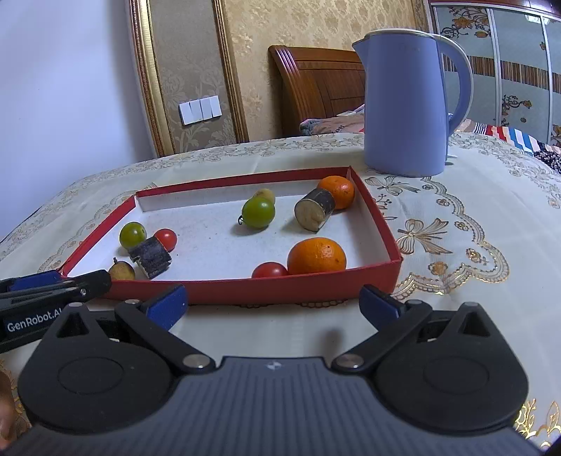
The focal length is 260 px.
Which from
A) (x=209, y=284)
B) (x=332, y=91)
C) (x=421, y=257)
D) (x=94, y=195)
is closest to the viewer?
(x=209, y=284)

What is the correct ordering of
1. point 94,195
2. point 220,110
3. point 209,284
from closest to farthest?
point 209,284 → point 94,195 → point 220,110

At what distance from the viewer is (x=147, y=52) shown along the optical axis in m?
0.749

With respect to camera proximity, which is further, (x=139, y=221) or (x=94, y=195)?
(x=94, y=195)

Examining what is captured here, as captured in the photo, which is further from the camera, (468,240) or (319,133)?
(319,133)

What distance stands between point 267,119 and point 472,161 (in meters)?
1.018

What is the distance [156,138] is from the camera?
906 mm

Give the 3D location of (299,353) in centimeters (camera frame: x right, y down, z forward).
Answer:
(1.7, 8.6, 15.5)

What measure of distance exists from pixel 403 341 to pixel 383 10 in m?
2.477

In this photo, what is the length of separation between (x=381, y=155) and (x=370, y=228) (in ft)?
0.640

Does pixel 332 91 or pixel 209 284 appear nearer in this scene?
pixel 209 284

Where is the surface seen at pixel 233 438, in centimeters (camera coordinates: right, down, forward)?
(-0.7, 3.8, 3.4)

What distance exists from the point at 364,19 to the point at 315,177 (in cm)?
191.1

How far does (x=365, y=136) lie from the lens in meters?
0.417

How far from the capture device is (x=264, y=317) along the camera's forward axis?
185 mm

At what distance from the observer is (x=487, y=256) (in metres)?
0.187

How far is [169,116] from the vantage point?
912 mm

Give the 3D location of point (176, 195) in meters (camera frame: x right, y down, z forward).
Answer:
(-0.139, -0.039, 0.361)

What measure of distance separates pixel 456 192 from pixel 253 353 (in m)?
0.331

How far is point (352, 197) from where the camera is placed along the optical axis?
0.287 meters

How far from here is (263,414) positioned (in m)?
0.041

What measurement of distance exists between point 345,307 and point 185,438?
0.165m

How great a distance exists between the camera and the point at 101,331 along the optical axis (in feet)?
0.199
